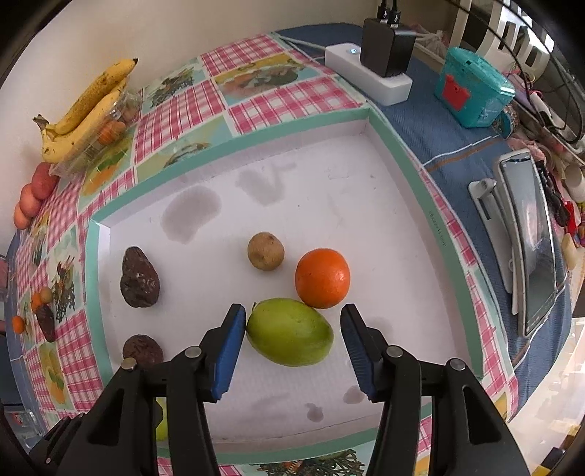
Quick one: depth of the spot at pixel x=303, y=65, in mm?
around 221 millimetres

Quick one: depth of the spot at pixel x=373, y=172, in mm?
around 170 millimetres

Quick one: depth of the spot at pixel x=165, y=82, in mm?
around 261 millimetres

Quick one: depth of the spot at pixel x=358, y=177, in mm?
around 170 millimetres

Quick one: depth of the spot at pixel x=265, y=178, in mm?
around 178 millimetres

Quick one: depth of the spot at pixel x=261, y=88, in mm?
around 205 millimetres

